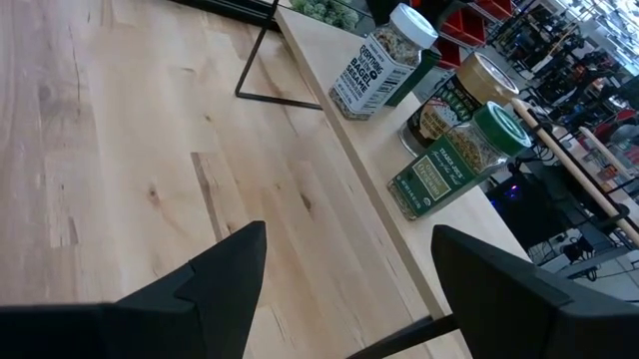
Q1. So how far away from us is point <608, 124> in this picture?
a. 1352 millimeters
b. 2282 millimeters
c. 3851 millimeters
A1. b.

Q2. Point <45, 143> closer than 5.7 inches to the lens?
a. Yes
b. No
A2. b.

